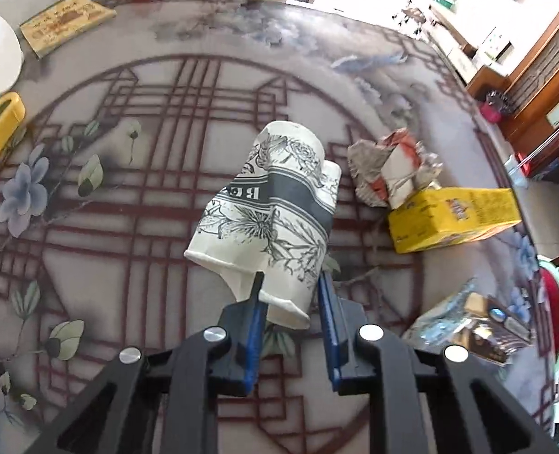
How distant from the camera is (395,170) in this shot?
19.1 cm

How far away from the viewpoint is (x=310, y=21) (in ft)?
1.263

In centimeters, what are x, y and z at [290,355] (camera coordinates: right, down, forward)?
(0.6, 9.0, 18.2)

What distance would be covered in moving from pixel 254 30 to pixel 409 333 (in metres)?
0.422

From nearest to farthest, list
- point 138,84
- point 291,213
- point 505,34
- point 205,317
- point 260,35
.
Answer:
point 291,213
point 205,317
point 138,84
point 260,35
point 505,34

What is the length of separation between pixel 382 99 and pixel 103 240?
1.140 ft

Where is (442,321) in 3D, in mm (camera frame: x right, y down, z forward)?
(124, 75, 184)

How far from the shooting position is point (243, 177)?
4.85 inches

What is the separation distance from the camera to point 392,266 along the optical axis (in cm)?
22.6

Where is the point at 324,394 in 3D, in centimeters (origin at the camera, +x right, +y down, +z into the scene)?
(3.0, 11.9, 17.4)

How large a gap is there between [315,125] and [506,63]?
9.504ft

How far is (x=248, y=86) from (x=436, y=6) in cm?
357.7

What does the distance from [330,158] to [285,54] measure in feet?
0.587

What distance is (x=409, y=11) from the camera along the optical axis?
7.268 feet

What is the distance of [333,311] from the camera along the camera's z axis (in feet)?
0.296

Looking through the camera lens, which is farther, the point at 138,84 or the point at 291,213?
the point at 138,84

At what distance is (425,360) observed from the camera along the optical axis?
7.2 cm

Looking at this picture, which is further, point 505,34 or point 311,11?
point 505,34

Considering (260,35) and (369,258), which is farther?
(260,35)

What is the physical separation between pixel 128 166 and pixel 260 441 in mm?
238

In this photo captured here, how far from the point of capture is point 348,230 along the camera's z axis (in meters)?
0.231

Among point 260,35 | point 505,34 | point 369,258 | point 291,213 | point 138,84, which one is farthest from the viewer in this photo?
point 505,34

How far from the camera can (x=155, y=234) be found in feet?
0.650
